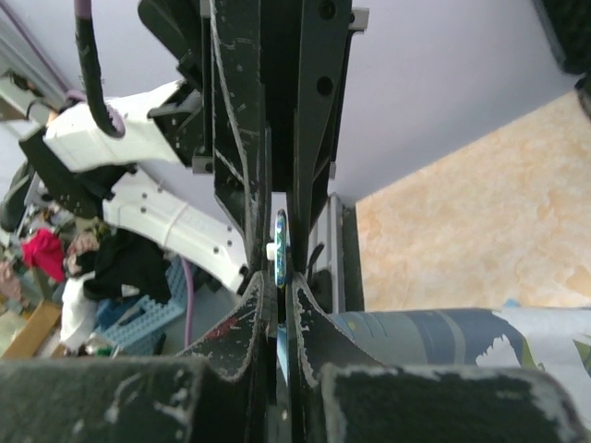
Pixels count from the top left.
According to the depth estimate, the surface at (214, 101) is 19.2 cm from the camera.
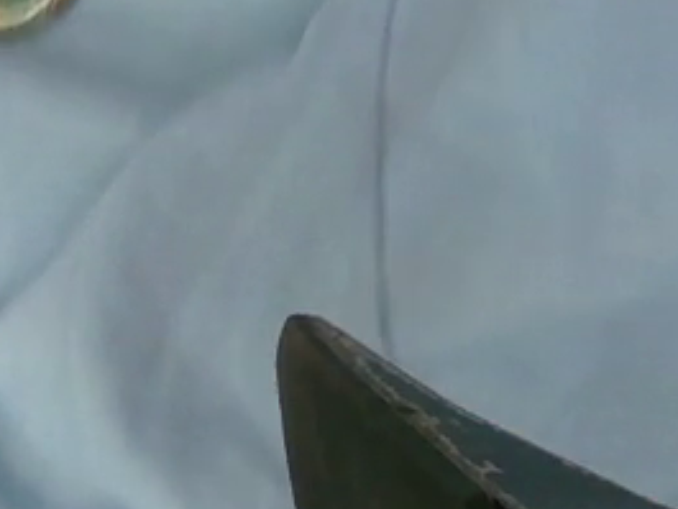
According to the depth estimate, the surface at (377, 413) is 11.2 cm from the camera.
